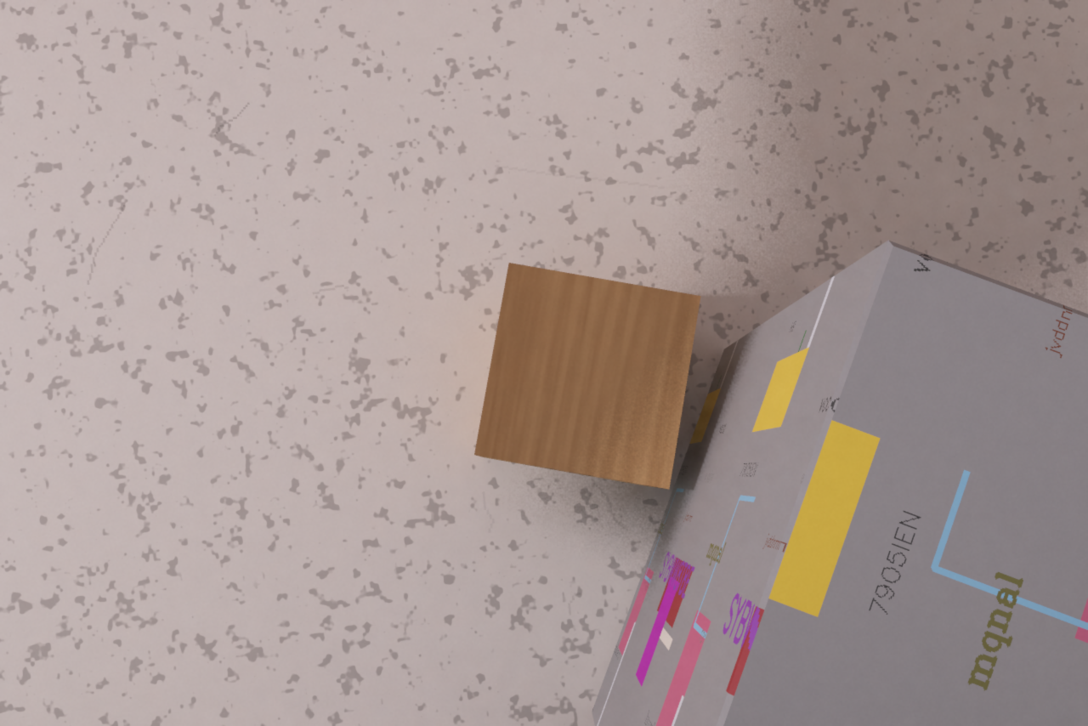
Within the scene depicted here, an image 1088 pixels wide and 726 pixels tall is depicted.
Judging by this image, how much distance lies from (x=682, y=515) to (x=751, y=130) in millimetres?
116

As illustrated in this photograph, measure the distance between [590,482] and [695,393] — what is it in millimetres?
38

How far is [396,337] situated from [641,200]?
0.08 m

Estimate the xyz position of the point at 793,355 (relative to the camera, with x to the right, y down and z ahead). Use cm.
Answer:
(4.5, -0.1, 21.2)

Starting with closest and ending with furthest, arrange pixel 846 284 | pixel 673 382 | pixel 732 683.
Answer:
pixel 732 683 < pixel 846 284 < pixel 673 382

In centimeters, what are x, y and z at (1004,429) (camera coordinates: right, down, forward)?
(6.6, 1.0, 16.7)

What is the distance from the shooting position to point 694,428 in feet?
1.05

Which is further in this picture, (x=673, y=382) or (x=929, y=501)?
(x=673, y=382)

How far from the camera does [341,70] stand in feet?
1.08

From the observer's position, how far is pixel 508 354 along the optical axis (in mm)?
275

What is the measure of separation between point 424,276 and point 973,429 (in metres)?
0.19

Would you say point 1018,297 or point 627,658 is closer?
point 1018,297

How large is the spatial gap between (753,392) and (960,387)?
76mm

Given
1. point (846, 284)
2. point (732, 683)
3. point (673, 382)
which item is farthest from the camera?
point (673, 382)

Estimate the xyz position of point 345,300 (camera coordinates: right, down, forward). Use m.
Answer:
(-0.055, -0.017, 0.323)

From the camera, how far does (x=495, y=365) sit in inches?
10.83

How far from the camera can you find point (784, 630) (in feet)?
0.54

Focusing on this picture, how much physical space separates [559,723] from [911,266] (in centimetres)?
18.8

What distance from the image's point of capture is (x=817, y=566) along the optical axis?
0.542ft

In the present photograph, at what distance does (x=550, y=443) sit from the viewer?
0.897 feet

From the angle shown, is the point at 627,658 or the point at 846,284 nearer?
the point at 846,284

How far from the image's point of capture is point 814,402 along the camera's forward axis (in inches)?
7.05

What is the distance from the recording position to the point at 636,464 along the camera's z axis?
0.27 metres
